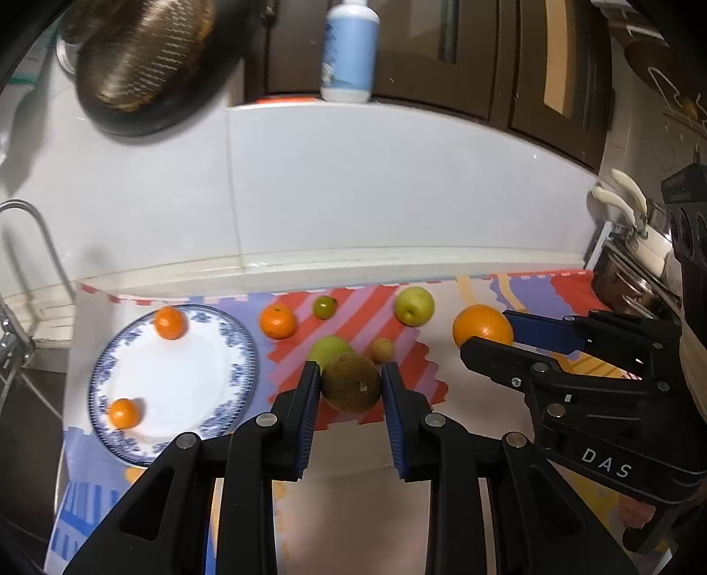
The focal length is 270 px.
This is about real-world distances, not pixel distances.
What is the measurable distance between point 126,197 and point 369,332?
35.9cm

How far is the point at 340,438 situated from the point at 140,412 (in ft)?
0.692

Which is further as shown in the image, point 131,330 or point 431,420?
point 131,330

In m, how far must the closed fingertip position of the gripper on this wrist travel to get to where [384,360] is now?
0.157

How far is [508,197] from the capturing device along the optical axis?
0.347 metres

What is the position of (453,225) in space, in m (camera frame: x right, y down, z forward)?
(0.150, -0.110, 0.365)

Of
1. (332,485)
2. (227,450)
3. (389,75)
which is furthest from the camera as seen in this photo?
(389,75)

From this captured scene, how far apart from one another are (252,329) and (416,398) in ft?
0.860

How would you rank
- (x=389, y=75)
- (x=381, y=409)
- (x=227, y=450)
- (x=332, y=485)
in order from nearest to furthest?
(x=227, y=450), (x=332, y=485), (x=381, y=409), (x=389, y=75)

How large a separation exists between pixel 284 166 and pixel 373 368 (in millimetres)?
252

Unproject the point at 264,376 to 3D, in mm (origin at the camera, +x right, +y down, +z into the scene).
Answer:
(-88, 79, 266)

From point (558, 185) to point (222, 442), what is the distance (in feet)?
1.802

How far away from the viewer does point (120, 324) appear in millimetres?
272

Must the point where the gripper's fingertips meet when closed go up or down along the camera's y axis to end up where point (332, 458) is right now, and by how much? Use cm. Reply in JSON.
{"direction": "down", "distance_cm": 10.0}

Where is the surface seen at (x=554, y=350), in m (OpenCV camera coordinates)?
(0.123, 0.030, 0.127)

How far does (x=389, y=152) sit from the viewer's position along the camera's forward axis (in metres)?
0.283

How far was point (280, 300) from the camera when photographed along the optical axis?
13.76 inches

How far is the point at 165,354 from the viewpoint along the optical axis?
265 mm

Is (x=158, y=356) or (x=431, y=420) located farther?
(x=158, y=356)

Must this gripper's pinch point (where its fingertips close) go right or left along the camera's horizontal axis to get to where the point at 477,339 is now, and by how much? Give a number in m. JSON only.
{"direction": "right", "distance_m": 0.068}

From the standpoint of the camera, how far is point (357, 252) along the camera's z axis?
1.194 ft

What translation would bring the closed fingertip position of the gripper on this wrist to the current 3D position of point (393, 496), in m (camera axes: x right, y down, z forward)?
(0.036, 0.125, 0.047)

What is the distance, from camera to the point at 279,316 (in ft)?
0.964

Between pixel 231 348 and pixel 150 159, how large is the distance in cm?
24.6

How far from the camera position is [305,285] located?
0.362 metres

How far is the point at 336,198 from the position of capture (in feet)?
1.017

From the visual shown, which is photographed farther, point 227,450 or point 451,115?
point 451,115
